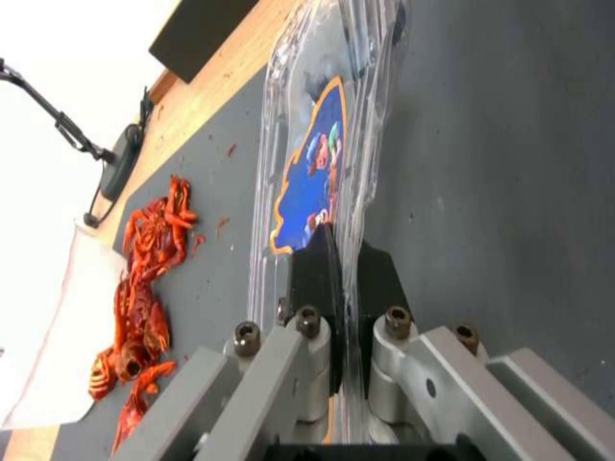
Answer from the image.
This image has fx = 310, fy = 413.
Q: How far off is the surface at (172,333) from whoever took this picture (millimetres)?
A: Around 336 millimetres
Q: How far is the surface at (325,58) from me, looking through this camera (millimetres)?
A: Around 153 millimetres
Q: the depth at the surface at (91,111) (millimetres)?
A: Around 799 millimetres
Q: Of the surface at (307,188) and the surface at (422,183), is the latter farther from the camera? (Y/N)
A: Y
